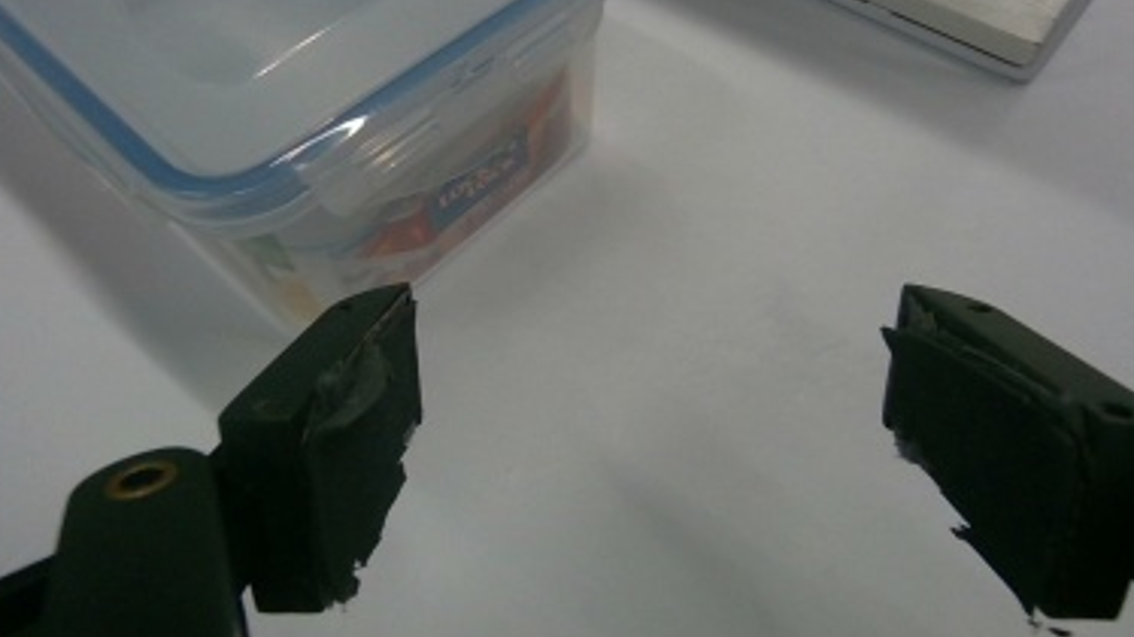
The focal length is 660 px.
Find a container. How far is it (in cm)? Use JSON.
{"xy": [304, 92], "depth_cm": 13.0}
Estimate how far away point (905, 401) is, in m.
0.092
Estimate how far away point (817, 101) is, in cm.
22.9
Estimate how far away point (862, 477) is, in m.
0.161
